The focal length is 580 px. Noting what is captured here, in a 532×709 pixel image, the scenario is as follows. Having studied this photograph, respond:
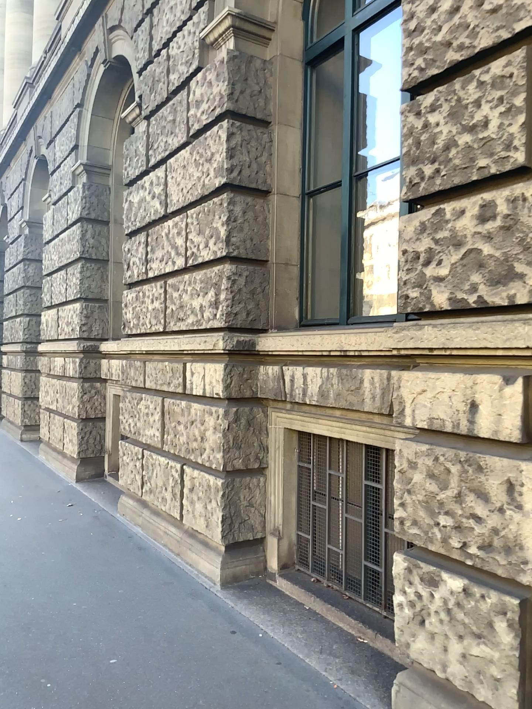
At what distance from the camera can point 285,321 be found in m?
4.35

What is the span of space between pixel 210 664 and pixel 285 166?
334 cm

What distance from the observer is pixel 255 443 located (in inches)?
164

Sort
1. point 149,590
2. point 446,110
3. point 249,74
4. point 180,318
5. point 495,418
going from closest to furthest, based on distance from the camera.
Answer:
point 495,418
point 446,110
point 149,590
point 249,74
point 180,318

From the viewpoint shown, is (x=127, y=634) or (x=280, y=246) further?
(x=280, y=246)

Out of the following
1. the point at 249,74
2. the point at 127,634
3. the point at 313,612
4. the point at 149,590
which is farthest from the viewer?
the point at 249,74

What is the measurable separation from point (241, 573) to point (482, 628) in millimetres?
2226

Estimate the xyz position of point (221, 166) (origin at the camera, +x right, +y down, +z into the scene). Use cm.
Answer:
(-32, -134, 434)

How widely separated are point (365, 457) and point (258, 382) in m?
0.97

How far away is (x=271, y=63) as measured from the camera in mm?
4320

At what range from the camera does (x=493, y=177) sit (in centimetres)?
227

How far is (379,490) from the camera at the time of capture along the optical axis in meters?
3.47

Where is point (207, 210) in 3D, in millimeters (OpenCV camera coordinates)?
(-438, -1046, 4484)

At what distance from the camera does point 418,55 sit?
264cm

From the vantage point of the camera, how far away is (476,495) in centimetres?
229

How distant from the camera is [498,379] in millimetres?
2262

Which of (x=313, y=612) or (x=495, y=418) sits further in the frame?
(x=313, y=612)

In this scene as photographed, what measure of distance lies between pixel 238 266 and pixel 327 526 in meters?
1.91

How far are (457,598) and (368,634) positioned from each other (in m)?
1.11

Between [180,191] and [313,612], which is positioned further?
[180,191]

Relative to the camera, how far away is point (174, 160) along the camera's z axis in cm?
492

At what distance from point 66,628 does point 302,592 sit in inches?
57.5

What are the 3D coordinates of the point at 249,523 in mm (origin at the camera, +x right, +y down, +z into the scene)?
(-111, 1264, 4180)
